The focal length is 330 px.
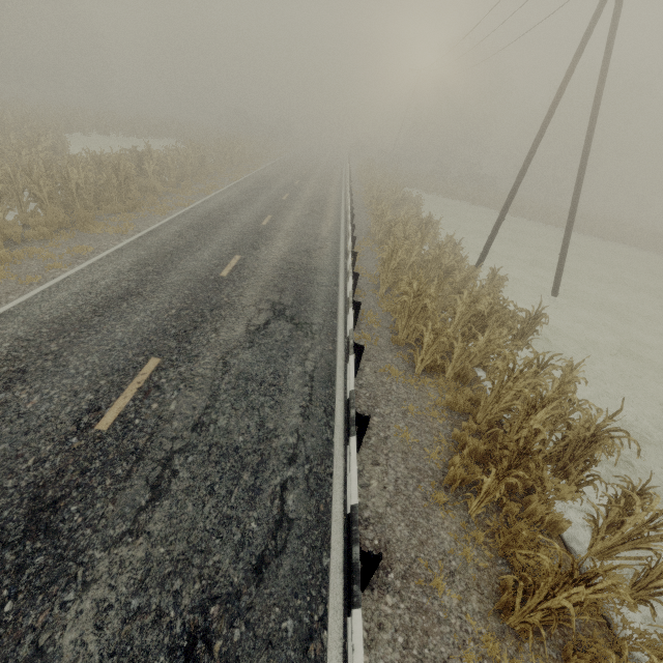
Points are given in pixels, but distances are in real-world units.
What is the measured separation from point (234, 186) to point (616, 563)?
886 inches

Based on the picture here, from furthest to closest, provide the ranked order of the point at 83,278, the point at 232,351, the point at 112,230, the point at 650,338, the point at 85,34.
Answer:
the point at 85,34 → the point at 650,338 → the point at 112,230 → the point at 83,278 → the point at 232,351

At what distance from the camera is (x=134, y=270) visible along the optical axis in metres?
9.26

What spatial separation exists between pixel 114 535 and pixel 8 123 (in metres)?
28.1

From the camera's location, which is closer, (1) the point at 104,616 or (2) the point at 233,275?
(1) the point at 104,616

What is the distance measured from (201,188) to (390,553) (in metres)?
20.5

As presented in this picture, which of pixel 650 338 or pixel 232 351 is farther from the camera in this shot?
pixel 650 338

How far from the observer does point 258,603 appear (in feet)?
11.9

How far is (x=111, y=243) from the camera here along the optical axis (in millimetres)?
10953

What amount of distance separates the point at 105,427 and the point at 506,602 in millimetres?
5940

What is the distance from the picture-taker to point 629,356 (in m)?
12.5

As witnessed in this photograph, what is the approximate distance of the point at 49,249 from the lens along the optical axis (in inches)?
391

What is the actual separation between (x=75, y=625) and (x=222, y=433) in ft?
8.30

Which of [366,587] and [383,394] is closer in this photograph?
[366,587]

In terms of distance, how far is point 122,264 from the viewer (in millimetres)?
9484

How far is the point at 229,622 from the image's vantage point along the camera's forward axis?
344cm

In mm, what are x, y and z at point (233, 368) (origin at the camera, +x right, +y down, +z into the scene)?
(-1952, 733, 6609)

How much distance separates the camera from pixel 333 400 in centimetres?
651

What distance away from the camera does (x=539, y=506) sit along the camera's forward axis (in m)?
5.20

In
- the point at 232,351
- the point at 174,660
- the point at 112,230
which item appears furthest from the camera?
the point at 112,230
